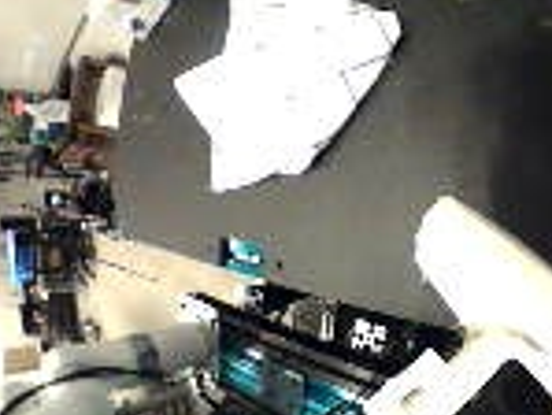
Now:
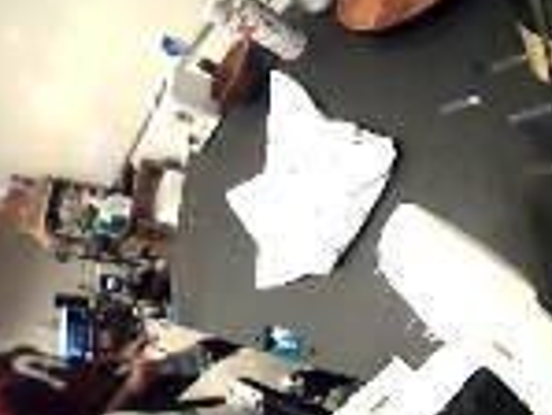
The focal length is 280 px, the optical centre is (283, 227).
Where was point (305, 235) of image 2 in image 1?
[273, 127]
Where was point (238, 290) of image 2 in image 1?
[189, 194]
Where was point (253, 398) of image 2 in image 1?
[207, 314]
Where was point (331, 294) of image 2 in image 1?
[304, 201]
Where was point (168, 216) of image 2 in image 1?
[109, 118]
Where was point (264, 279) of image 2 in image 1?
[221, 180]
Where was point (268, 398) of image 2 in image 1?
[225, 315]
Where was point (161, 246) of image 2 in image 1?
[102, 152]
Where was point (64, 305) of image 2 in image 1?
[11, 228]
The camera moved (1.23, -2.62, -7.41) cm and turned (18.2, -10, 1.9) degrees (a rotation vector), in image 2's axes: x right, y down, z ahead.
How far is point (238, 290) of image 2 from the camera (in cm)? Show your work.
In image 1: (189, 194)
Lens distortion: small
With the camera's turn undone = (189, 194) rotated by (-18.2, 10, -1.9) degrees = (241, 286)
Disparity in y = 286 - 290 = -4 px, too small to triangulate
Depth ~ 56.5 cm
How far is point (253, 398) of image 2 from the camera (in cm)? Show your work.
In image 1: (207, 314)
Lens distortion: too large to triangulate
Depth ~ 55.6 cm
